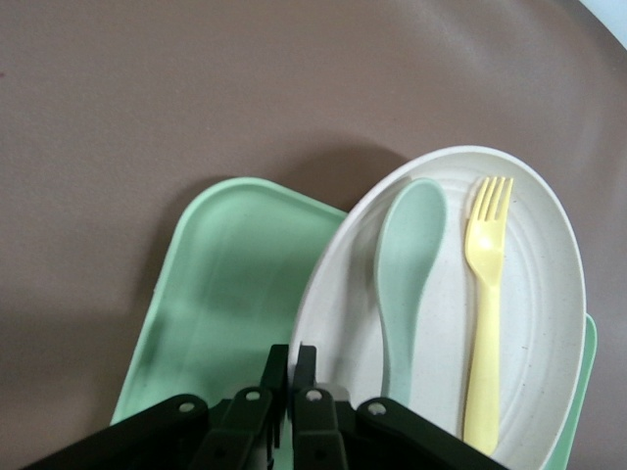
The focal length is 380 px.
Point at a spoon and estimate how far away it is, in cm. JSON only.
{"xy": [412, 230], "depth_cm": 16.9}
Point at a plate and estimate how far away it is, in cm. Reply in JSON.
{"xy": [543, 298], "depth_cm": 22.2}
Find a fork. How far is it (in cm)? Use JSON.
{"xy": [488, 215], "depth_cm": 19.8}
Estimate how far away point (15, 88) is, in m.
0.14
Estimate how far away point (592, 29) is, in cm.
31.8
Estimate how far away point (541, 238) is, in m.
0.21
